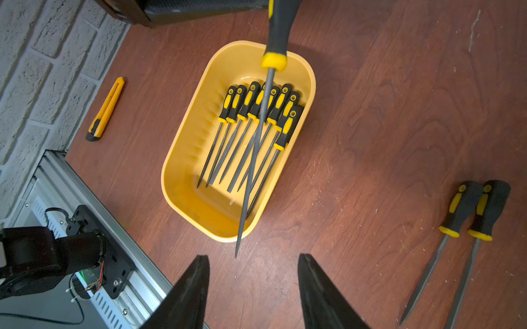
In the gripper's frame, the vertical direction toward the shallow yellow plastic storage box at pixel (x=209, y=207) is down.
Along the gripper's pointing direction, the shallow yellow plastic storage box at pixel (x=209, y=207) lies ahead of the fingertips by 177 mm.
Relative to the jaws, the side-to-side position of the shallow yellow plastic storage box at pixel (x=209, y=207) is 76 mm to the left.
